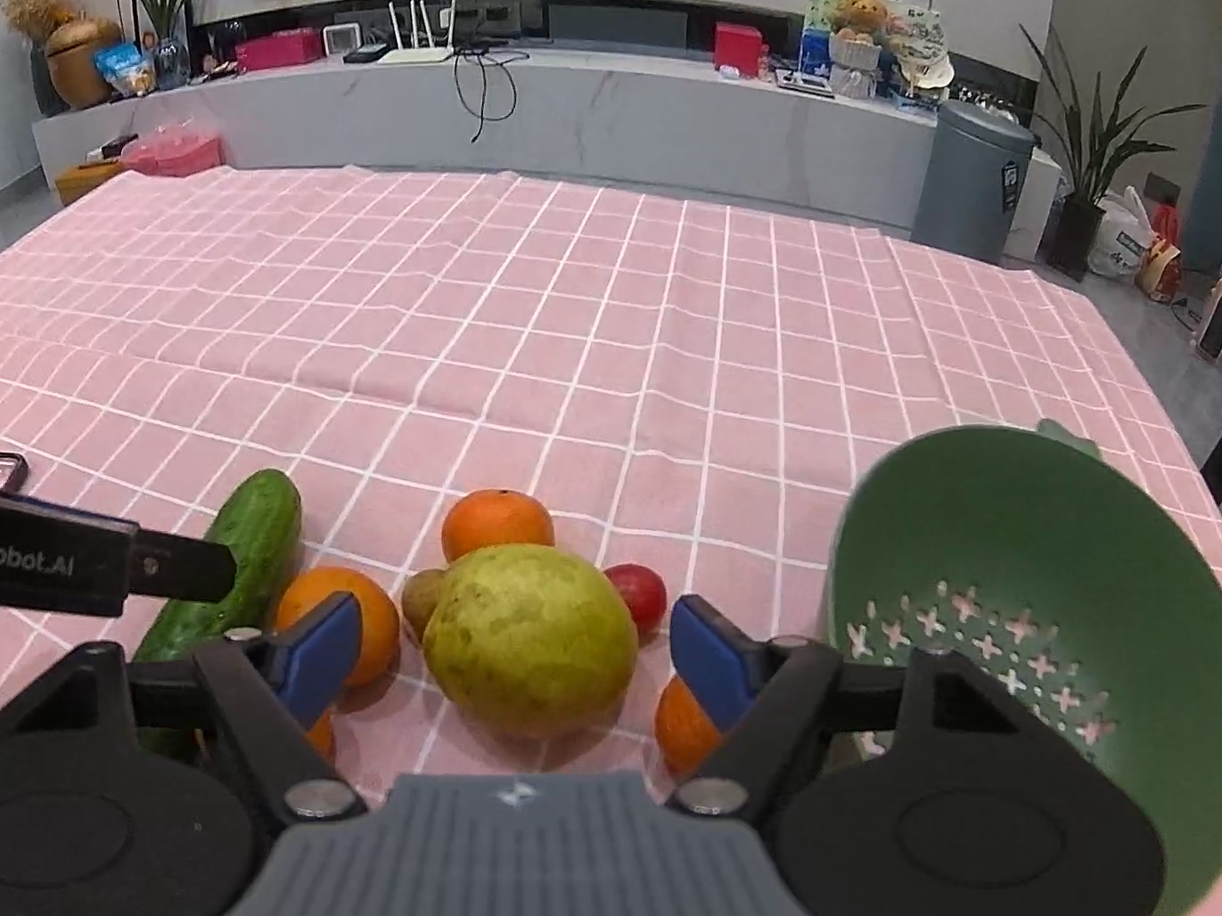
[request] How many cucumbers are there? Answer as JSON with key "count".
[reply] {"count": 1}
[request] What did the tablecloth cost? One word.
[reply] Unknown
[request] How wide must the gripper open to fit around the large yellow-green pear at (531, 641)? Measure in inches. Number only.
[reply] 2.5
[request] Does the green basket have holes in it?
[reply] Yes, it does.
